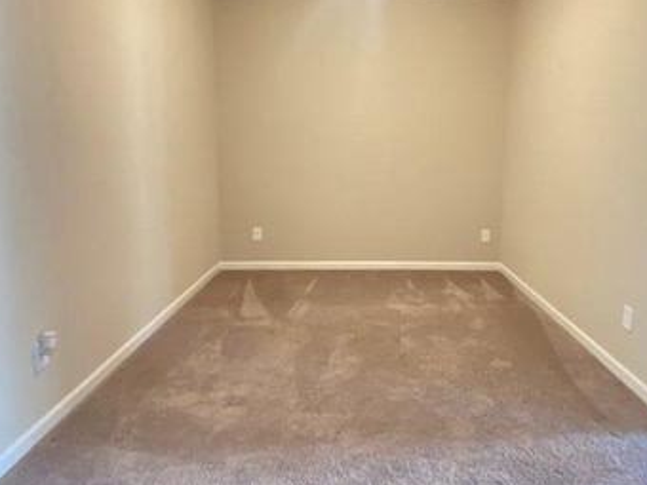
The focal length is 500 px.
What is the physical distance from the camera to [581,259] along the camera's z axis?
118 inches

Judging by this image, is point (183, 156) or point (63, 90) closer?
point (63, 90)

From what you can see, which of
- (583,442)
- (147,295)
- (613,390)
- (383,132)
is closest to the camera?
(583,442)

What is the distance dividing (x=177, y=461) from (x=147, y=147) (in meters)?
1.84

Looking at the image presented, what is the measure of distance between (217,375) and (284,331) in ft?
2.10

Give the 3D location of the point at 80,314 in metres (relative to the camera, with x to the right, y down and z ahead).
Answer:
(-1.10, 0.32, 2.57)

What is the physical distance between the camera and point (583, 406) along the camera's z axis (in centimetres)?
233

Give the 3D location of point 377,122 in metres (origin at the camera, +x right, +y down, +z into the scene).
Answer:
(0.54, -1.13, 4.51)

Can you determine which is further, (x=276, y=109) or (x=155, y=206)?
(x=276, y=109)

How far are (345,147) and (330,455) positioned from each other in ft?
10.0

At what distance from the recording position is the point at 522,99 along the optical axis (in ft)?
13.2

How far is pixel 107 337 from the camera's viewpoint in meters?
2.85

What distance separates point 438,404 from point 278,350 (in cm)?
106

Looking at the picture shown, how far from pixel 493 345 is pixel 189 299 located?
2286 millimetres

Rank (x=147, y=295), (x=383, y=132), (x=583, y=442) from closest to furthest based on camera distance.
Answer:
(x=583, y=442)
(x=147, y=295)
(x=383, y=132)

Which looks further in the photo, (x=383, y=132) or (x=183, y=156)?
(x=383, y=132)

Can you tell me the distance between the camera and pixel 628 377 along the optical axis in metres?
2.46

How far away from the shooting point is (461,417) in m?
2.31

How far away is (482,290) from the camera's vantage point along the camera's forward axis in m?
4.14

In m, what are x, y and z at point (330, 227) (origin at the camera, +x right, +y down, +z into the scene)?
(0.11, -0.16, 4.77)

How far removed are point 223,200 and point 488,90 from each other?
105 inches

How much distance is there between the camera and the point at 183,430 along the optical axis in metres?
2.34

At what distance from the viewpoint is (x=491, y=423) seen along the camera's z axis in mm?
2246
